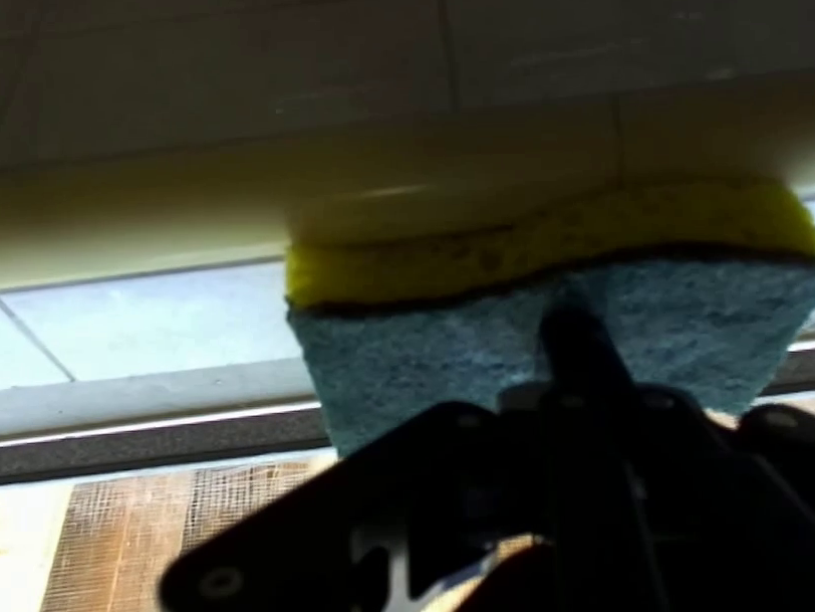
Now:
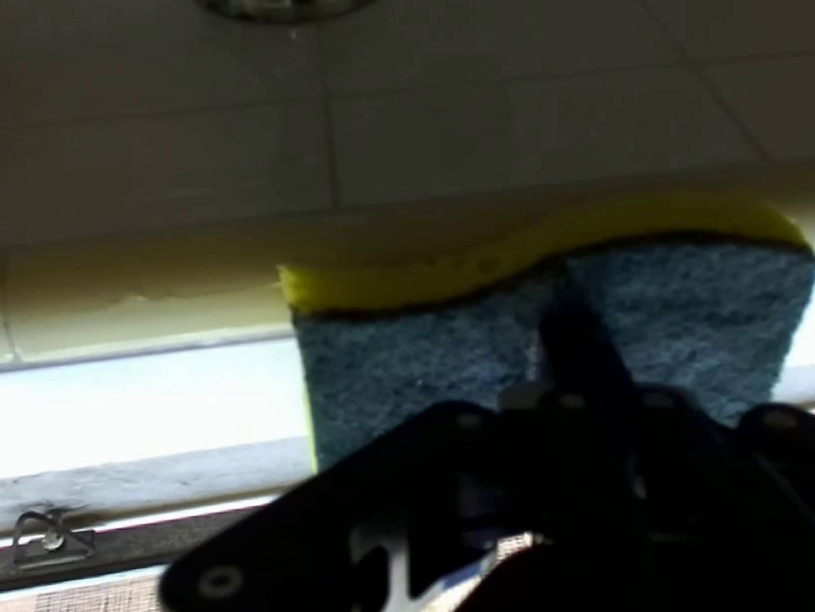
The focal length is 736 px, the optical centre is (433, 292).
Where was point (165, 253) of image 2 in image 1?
[780, 101]
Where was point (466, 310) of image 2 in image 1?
moved
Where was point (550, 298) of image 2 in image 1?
moved
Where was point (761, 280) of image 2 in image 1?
moved
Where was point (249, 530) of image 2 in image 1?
on the gripper
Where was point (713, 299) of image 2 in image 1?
moved
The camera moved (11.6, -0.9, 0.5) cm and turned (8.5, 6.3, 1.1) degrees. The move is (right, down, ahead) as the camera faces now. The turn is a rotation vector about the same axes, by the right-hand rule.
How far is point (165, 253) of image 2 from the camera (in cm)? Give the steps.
Same point in image 1: (780, 101)
Lens distortion: small
Without the rotation = (780, 101) rotated by (-8.5, -6.3, -1.1) degrees = (675, 214)
Parallax in x = 675 - 165 = 510 px
Pixels from centre = 675 - 433 = 242 px
Depth = (focal length × move right - pixels from centre × move ahead) / parallax = (736 × 11.6 - 242 × 0.5) / 510 = (8537.6 - 121) / 510 = 8416.6 / 510 = 16.5 cm
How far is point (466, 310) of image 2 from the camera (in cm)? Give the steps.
Same point in image 1: it moved, so can't triangulate
Depth by eye ≈ 15.7 cm
